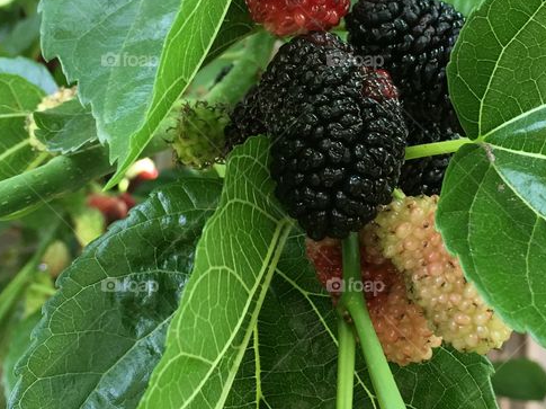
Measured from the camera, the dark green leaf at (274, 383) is 172 millimeters away.
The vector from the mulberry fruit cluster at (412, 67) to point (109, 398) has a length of 58 millimeters.
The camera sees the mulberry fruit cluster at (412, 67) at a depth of 184 millimeters.
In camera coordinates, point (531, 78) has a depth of 168 millimeters.
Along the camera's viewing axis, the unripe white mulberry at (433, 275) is 172 millimeters out.
